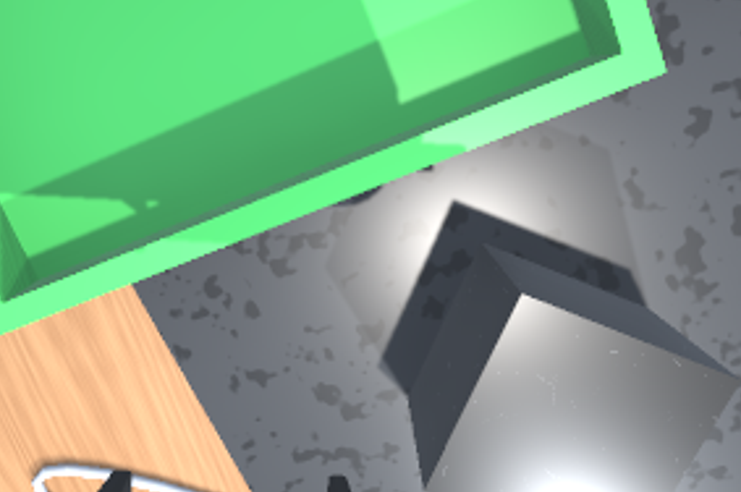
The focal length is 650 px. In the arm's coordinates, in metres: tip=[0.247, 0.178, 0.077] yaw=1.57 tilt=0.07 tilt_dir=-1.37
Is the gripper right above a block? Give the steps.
Block: pixel (561, 406)
Spot straight below the gripper: (289, 288)
Error right in the image ≈ 0.064 m
Error up in the image ≈ -0.010 m
Image right, in the arm's axes = (cos(yaw), sin(yaw)) = (cos(1.57), sin(1.57)) = (0.001, 1.000)
Image up, in the arm's axes = (-sin(yaw), cos(yaw)) = (-1.000, 0.001)
Move = error right * image right + error up * image up = 0.064 * (0.001, 1.000) + (-0.010) * (-1.000, 0.001) = (0.010, 0.064) m
Target = tip + move = (0.247, 0.178) + (0.010, 0.064) = (0.257, 0.242) m
Length of the move = sqrt(0.010^2 + 0.064^2) = 0.065 m
Lined up (within 0.02 m)? 0.065 >= 0.02, so no
